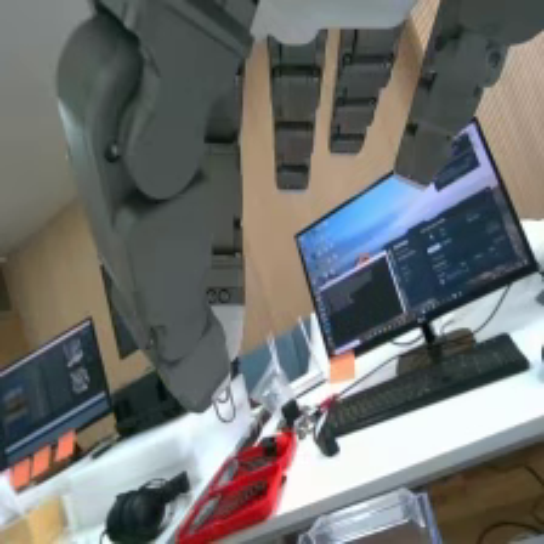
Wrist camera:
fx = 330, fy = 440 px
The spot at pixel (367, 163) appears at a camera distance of 2.47m.
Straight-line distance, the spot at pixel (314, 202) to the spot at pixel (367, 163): 0.45m.
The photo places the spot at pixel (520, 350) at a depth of 0.58m.
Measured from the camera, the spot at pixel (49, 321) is 3.12m away.
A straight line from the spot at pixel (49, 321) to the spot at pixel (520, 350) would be 3.63m long.
